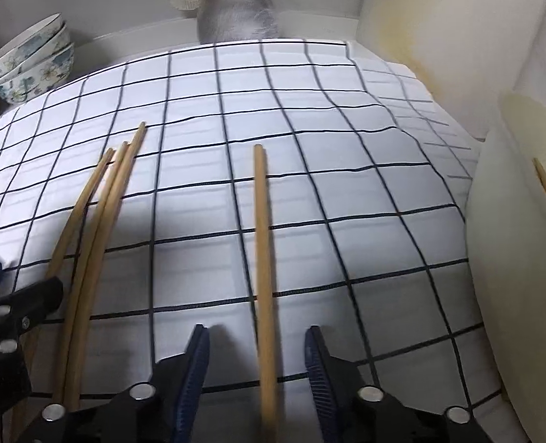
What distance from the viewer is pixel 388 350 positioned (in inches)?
4.69

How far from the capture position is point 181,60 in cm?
26.9

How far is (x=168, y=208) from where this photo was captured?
0.541ft

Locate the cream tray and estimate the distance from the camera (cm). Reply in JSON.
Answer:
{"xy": [513, 278], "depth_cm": 9.7}

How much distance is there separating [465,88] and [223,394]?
1.106 feet

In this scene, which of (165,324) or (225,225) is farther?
(225,225)

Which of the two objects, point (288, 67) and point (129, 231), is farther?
point (288, 67)

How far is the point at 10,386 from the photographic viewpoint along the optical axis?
5.4 centimetres

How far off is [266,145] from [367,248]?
0.099 meters

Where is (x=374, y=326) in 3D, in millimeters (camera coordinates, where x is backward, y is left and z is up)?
(-127, -47, -47)

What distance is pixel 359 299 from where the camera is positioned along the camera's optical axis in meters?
0.135

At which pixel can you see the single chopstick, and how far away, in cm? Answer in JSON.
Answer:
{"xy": [267, 278], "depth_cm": 14.0}

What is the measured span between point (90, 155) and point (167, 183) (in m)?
0.083

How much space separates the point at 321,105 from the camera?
0.796 feet

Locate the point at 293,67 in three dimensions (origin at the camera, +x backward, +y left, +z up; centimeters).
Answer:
(-27.6, -2.2, 15.7)

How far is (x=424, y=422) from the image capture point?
0.199 feet

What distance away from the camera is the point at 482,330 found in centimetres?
12.4

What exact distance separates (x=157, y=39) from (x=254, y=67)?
0.632 feet
